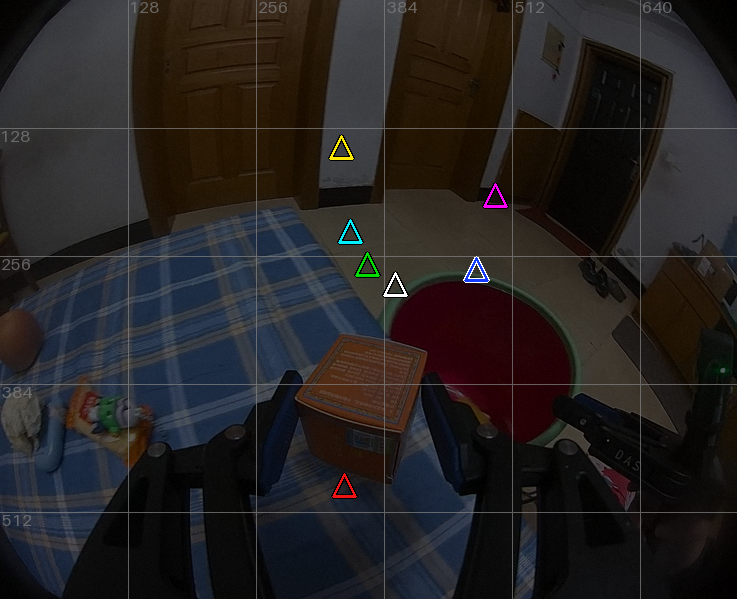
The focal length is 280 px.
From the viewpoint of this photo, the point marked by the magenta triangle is 2.17 meters away.
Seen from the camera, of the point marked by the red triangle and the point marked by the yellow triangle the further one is the point marked by the yellow triangle.
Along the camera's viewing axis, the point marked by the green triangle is 1.27 meters out.
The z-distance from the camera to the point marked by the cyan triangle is 1.46 meters.
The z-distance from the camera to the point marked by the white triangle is 1.19 meters.
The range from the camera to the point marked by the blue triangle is 1.37 meters.
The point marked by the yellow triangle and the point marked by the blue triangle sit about 0.98 meters from each other.
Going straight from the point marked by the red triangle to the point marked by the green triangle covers 1.15 meters.
